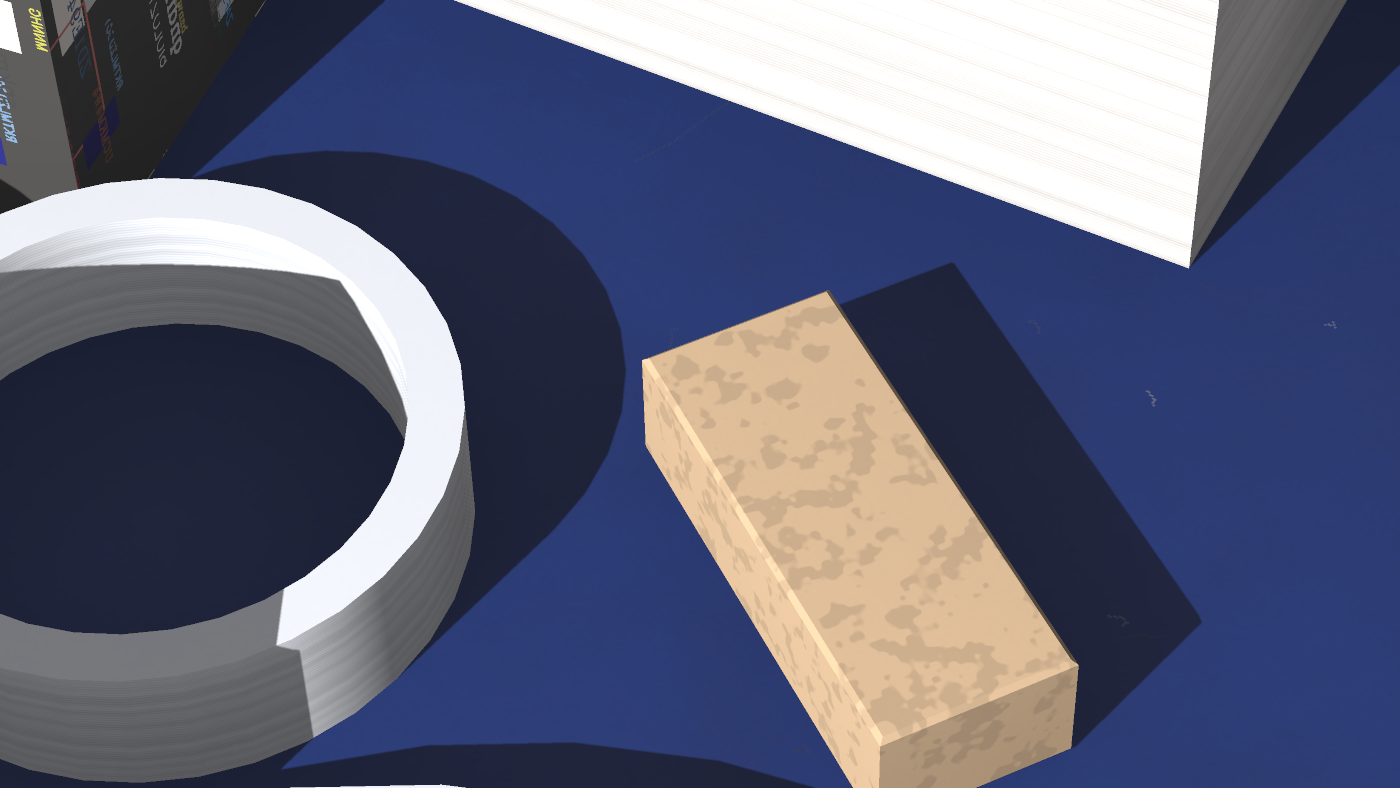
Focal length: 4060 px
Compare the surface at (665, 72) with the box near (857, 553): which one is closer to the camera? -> the box near (857, 553)
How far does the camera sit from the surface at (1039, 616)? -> 21.7 inches
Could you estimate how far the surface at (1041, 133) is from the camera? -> 24.2 inches
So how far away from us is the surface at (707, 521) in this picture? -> 22.9 inches
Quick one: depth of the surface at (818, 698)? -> 22.0 inches
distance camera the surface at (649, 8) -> 25.1 inches
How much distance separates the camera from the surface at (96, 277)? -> 23.8 inches
